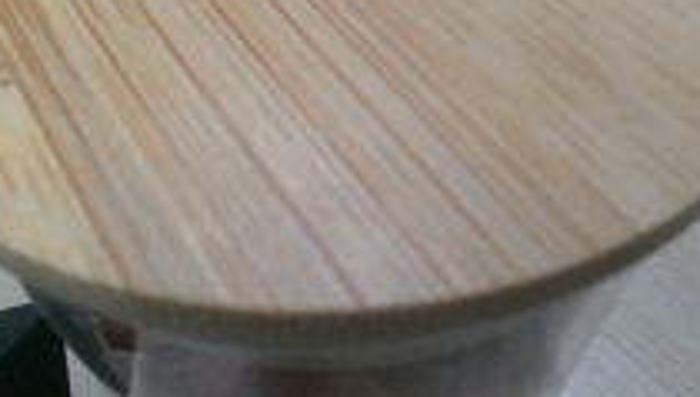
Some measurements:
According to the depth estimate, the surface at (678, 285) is 141 millimetres from the camera.
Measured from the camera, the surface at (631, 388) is 129 millimetres away.
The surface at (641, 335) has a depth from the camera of 135 millimetres.
